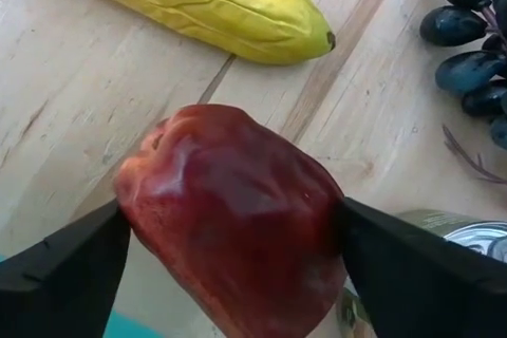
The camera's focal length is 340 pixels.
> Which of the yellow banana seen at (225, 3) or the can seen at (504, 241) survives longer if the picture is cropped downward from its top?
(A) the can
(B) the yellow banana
A
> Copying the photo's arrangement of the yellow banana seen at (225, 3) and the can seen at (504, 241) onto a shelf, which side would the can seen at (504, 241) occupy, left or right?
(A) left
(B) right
B
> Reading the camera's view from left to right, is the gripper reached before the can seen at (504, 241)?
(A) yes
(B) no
A
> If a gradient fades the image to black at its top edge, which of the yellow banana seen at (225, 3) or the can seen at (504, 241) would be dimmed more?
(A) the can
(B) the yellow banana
B
